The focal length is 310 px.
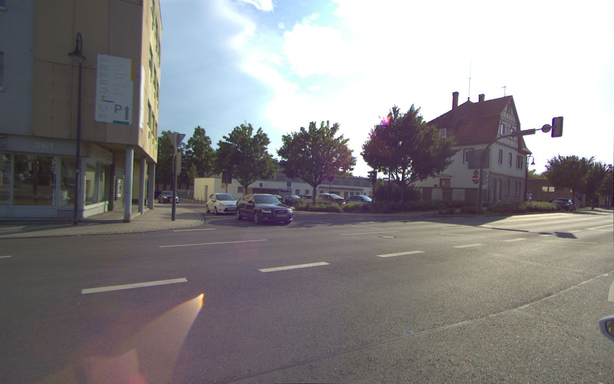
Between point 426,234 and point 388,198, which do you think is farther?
point 388,198

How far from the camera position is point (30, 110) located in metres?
11.4

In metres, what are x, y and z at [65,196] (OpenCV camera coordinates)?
(-10.95, 0.07, 14.13)

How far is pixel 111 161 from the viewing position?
57.2 ft

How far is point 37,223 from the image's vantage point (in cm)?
1131

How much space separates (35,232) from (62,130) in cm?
383

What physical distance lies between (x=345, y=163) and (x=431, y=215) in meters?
9.20

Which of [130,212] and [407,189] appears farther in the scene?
[407,189]

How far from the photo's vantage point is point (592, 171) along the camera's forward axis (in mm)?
49519

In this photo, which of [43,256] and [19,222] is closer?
[43,256]

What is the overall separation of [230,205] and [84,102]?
34.0 ft

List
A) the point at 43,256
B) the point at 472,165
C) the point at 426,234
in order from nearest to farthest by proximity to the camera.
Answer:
the point at 43,256 → the point at 426,234 → the point at 472,165

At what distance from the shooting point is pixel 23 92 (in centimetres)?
1139

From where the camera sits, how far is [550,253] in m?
8.15

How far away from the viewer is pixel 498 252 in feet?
26.8

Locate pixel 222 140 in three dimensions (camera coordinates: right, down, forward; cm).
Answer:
(-1015, -608, 3687)

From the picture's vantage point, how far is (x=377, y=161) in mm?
29210

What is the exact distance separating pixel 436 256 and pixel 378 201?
2039 centimetres

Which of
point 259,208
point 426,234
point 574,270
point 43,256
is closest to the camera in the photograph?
point 574,270

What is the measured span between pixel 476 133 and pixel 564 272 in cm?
3105

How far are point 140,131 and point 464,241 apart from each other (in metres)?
13.6

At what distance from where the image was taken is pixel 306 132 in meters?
25.9

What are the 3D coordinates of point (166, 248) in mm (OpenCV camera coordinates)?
(-3590, 1314, 7933)
